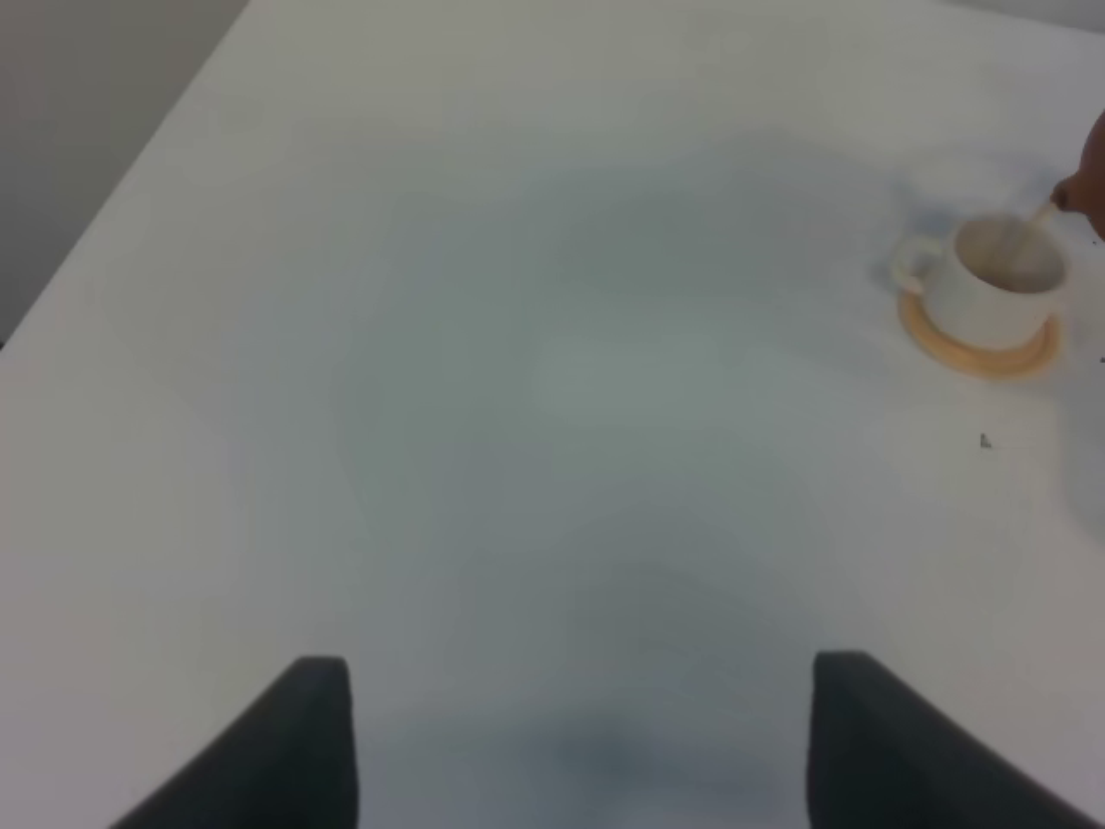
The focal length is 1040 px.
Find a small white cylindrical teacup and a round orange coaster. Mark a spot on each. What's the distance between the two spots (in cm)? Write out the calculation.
Small white cylindrical teacup: at (1000, 278), depth ≈ 48.5 cm
Round orange coaster: at (990, 363), depth ≈ 47.8 cm
Offset across the image ≈ 4.0 cm
Depth offset = 48.5 - 47.8 = 0.7 cm
Straight-line distance = √(offset across the image² + depth offset²) = √(4.0² + 0.7²) = 4.1 cm
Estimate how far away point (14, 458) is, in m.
0.427
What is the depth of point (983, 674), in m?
0.387
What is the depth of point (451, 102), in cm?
58.0
